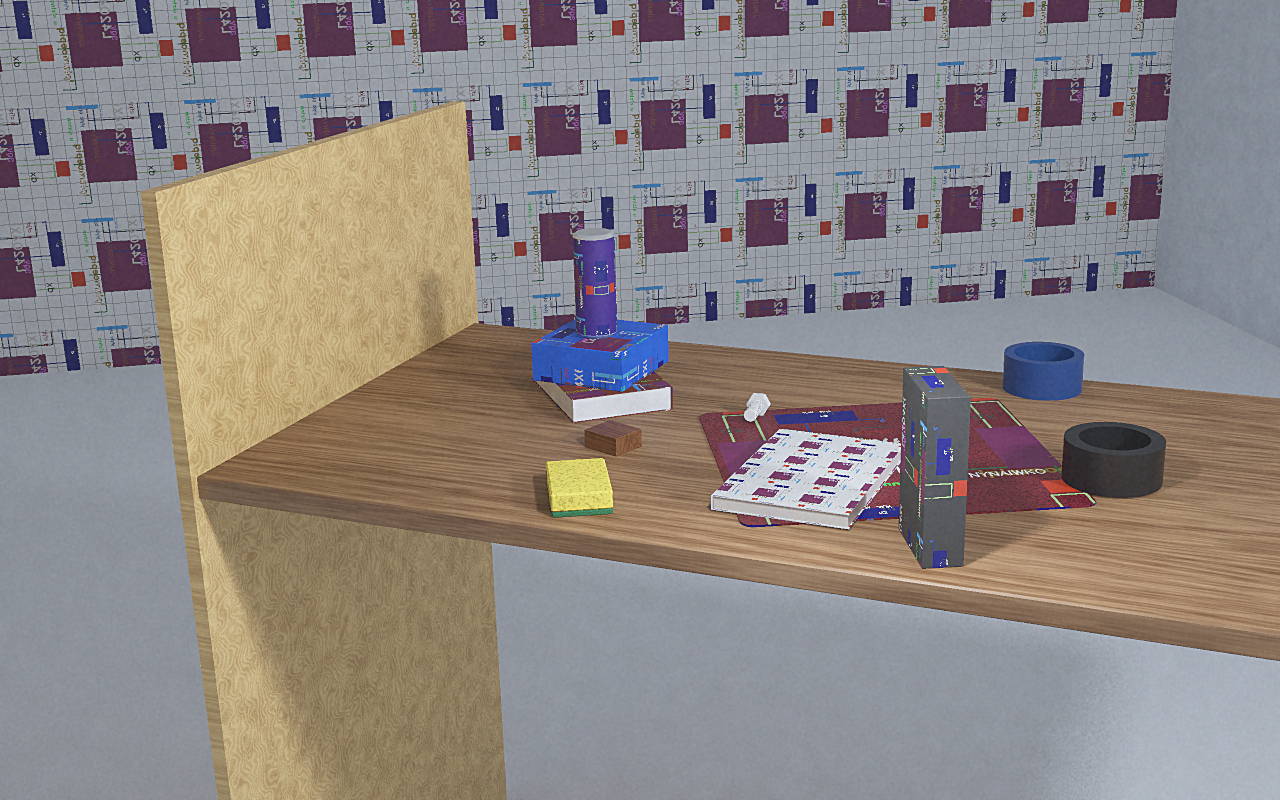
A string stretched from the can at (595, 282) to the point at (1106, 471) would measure 0.7 m.
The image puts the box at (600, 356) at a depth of 2.0 m.
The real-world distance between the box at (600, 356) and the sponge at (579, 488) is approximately 0.3 m.
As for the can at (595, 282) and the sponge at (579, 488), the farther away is the can.
